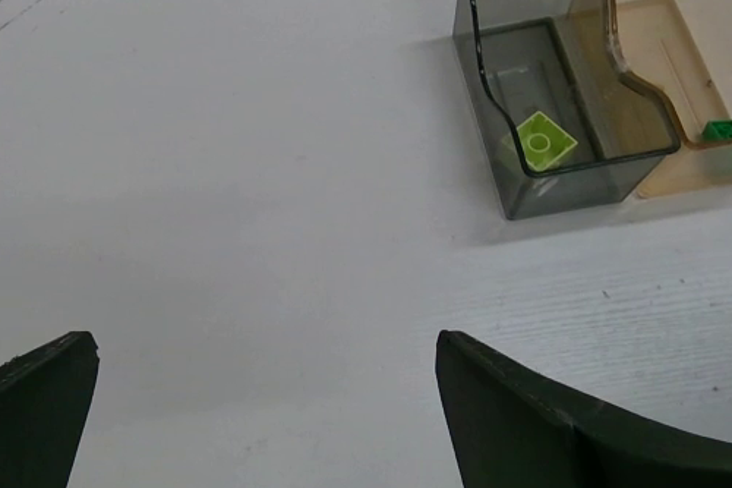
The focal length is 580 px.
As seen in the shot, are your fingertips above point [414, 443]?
yes
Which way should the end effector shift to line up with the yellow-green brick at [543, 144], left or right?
right
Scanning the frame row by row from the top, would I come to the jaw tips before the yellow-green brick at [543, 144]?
no
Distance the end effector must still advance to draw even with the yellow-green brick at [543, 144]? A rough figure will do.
20 centimeters
